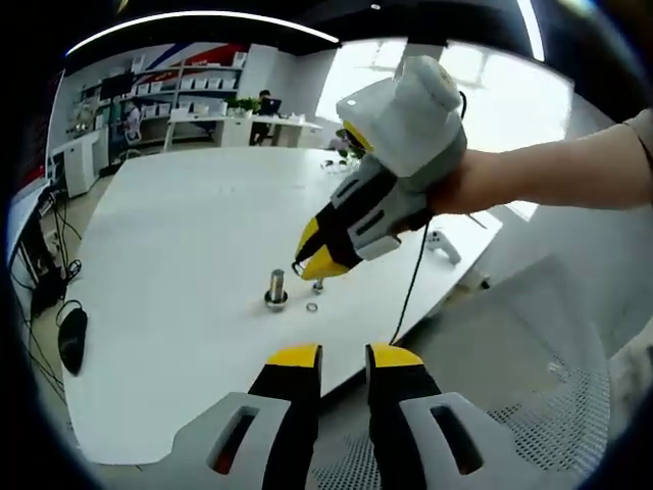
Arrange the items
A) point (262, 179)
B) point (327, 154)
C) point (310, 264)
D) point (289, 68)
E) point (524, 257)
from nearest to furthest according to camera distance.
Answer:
point (310, 264)
point (262, 179)
point (327, 154)
point (524, 257)
point (289, 68)

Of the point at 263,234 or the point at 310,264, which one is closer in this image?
the point at 310,264

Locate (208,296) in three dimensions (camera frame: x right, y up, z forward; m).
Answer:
(-0.210, -0.075, 0.289)

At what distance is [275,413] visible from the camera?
0.052 meters

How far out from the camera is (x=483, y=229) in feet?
3.457

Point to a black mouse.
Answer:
(71, 339)

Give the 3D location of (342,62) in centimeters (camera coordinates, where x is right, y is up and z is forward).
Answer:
(0.6, 391.9, 331.2)

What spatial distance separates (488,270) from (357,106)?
2775 millimetres

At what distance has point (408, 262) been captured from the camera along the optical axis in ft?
1.731

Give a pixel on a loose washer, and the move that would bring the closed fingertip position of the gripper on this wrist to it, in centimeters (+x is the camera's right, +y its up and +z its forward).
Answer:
[311, 306], offset (-4.7, -4.3, 21.6)

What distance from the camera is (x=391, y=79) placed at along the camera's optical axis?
9.7cm

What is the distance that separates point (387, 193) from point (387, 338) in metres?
0.244

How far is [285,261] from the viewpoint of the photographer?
16.03 inches

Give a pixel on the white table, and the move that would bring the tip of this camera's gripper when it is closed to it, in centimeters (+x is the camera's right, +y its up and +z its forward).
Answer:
[185,235], offset (-33.5, 8.0, 25.2)

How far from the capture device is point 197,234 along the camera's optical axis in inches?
15.35

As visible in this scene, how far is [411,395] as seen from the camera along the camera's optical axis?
0.061m

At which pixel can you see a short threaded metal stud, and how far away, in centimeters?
(277, 286), 29.3 centimeters

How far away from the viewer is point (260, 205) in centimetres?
55.3

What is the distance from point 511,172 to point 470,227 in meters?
1.016

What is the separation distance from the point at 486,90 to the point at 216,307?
326.1cm
